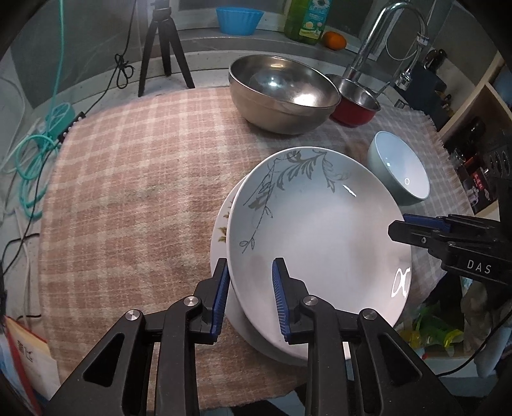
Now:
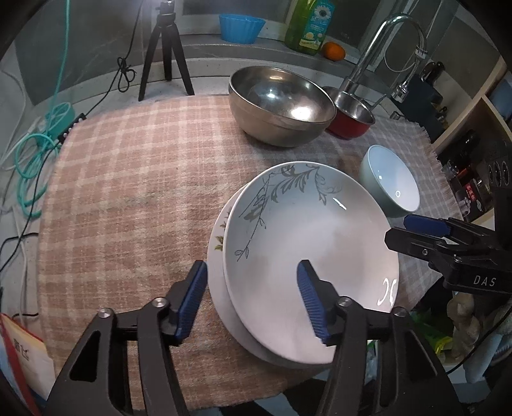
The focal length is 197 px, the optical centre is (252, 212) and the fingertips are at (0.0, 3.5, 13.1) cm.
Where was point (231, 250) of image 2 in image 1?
[236, 242]
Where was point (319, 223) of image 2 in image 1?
[328, 212]
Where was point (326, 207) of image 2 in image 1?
[335, 194]
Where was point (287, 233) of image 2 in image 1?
[295, 222]
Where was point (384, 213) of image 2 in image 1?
[395, 200]
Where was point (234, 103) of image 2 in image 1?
[235, 92]
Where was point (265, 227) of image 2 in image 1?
[272, 216]
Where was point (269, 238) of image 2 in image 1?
[276, 228]
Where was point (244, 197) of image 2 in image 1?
[248, 185]
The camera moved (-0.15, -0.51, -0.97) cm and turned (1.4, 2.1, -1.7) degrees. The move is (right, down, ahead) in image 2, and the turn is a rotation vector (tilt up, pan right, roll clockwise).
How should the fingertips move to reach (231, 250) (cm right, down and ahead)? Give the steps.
In image 1: (236, 242)
Lens distortion: small
Without the rotation = (236, 242) rotated by (-1.4, -2.1, 1.7) degrees = (228, 246)
Parallax in y = 246 - 250 = -4 px, too small to triangulate
Depth ≈ 13.6 cm
Right of the camera = (x - centre x) * depth / focal length = (231 - 252) * 13.6 / 197 = -1.4 cm
Down from the camera = (y - centre y) * depth / focal length = (250 - 212) * 13.6 / 197 = 2.6 cm
Offset = (right, down, depth) - fingertips = (-1.4, 2.6, 13.6) - (0.0, 3.5, 13.1) = (-1.4, -0.9, 0.5) cm
Would the fingertips close on that exact spot? maybe
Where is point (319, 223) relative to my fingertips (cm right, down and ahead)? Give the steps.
In image 1: (328, 212)
Lens distortion: small
Without the rotation = (328, 212) rotated by (-1.4, -2.1, 1.7) degrees = (320, 219)
Parallax in y = 219 - 223 = -4 px, too small to triangulate
Depth ≈ 19.0 cm
Right of the camera ≈ 6.7 cm
Down from the camera ≈ 1.1 cm
Offset = (right, down, depth) - fingertips = (6.7, 1.1, 19.0) - (0.0, 3.5, 13.1) = (6.7, -2.4, 5.9) cm
Would the fingertips close on that exact spot? no
